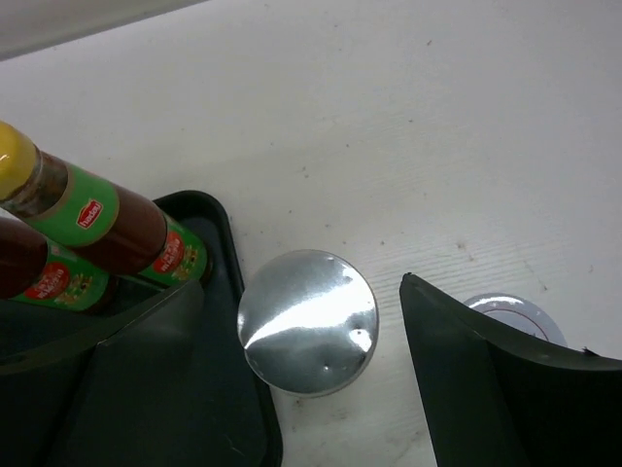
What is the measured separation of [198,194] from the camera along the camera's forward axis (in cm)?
32.0

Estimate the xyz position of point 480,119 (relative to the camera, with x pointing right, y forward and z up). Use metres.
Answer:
(0.148, 0.335, 0.104)

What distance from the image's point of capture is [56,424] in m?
0.067

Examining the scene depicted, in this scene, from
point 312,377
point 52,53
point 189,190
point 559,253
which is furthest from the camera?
point 52,53

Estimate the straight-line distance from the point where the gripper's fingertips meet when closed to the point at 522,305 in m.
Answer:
0.121

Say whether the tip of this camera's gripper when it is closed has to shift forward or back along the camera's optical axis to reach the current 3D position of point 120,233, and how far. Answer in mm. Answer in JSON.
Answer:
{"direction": "forward", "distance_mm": 61}

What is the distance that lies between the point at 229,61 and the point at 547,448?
1.364ft

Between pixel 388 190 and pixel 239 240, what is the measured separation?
0.134 metres

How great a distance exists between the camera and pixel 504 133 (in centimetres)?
32.7

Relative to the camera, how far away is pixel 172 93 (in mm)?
391

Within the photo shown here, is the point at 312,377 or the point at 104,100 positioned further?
the point at 104,100

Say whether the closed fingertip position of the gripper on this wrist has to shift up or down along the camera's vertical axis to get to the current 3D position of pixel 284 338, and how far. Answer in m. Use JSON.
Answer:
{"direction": "down", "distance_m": 0.021}

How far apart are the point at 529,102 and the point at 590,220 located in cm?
11.6

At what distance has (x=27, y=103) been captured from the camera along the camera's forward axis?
1.360ft

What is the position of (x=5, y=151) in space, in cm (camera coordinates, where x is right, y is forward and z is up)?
(-12.1, 14.9, 3.4)

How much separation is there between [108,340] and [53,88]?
0.449 metres

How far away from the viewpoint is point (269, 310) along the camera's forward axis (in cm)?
15.5

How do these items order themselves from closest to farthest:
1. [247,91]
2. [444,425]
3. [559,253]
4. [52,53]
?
[444,425]
[559,253]
[247,91]
[52,53]

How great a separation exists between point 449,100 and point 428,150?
5.5 cm

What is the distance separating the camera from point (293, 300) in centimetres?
15.5

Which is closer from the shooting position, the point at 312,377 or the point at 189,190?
the point at 312,377

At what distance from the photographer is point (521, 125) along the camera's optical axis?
1.076 ft

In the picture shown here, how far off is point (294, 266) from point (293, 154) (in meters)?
0.209

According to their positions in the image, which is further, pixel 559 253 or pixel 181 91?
pixel 181 91

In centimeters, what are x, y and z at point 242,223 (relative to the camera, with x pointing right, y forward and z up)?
(-6.1, 33.4, 1.2)

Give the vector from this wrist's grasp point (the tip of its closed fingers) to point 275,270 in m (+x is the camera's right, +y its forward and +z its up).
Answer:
(-0.011, 0.012, 0.005)

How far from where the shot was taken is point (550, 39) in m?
0.351
